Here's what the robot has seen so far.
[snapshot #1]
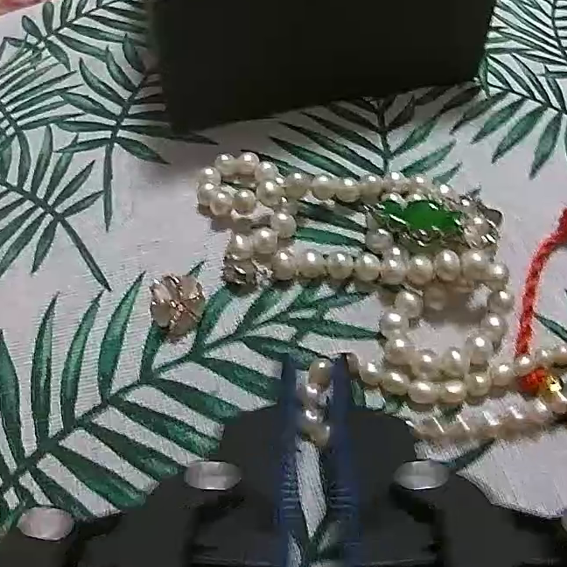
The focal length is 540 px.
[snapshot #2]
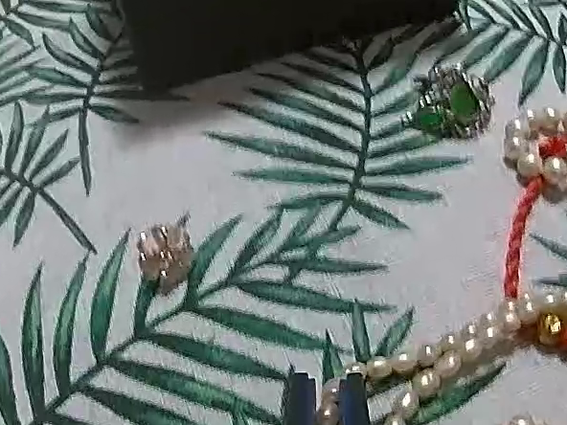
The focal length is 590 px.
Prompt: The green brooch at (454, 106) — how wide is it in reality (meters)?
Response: 0.025 metres

